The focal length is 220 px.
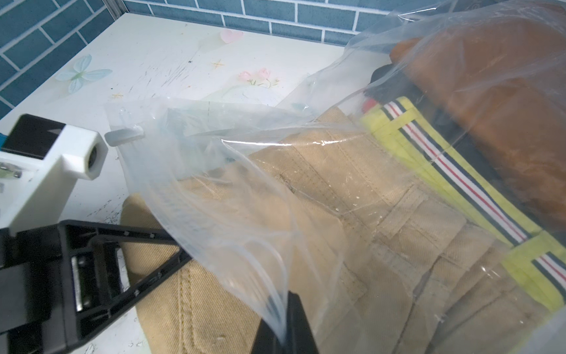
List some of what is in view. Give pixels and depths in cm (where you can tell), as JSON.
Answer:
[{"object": "vacuum bag", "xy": [233, 191]}, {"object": "khaki trousers", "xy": [353, 211], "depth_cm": 20.6}, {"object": "bench", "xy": [164, 58], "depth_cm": 46.9}]

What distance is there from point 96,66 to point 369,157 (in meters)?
0.580

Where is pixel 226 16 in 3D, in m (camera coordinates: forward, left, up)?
(0.525, 0.135, 0.358)

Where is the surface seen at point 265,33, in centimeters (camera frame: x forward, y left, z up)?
(52.7, 4.2, 32.0)

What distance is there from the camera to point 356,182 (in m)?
0.215

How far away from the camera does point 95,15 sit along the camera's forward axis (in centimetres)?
54.5

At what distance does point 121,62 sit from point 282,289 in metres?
0.578

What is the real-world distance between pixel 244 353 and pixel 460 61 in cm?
33.5

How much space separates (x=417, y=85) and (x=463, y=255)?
178 mm

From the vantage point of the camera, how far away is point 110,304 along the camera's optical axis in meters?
0.120

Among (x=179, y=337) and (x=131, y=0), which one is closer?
(x=179, y=337)

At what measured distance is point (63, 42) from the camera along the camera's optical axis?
0.501m

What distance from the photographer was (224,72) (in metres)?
0.437

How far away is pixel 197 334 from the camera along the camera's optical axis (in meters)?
0.145

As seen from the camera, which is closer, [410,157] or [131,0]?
[410,157]

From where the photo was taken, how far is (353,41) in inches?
18.67

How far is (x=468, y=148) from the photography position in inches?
8.75

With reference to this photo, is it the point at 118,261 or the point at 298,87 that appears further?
the point at 298,87
